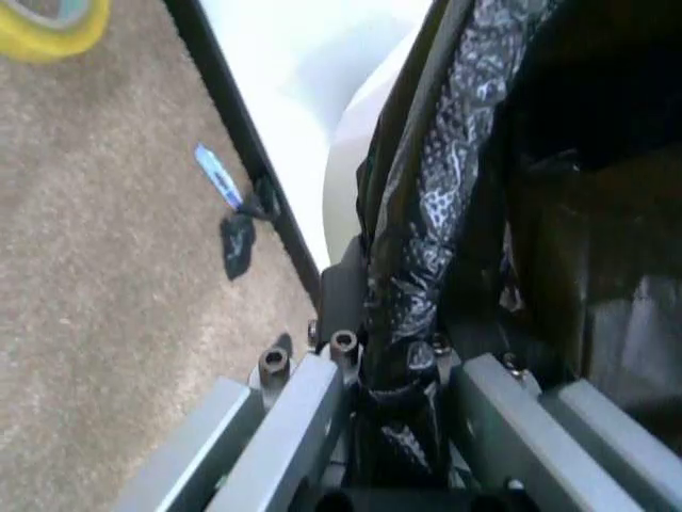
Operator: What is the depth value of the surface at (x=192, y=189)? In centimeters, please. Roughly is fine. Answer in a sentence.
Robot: The distance between the lens and the surface at (x=192, y=189) is 48 cm.
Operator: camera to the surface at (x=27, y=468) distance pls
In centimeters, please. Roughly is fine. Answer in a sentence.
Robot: The estimated depth of the surface at (x=27, y=468) from the camera is 33 cm.
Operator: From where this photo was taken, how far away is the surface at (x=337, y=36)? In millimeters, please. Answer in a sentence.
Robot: Seen from the camera, the surface at (x=337, y=36) lies at a depth of 386 mm.
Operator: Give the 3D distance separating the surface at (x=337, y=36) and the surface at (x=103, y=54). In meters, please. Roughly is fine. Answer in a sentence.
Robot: The estimated distance from the surface at (x=103, y=54) to the surface at (x=337, y=36) is 0.26 m.
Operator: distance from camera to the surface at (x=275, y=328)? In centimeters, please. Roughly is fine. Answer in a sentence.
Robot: Measured from the camera, the surface at (x=275, y=328) is 67 cm away.
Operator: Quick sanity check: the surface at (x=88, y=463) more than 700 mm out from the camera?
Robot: nope
